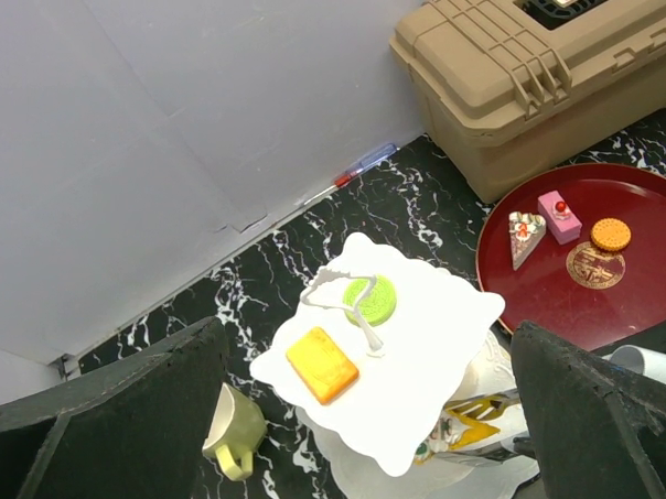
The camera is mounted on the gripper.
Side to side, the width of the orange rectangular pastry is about 0.035 m.
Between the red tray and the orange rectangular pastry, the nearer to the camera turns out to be the orange rectangular pastry.
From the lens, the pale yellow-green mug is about 0.538 m away.
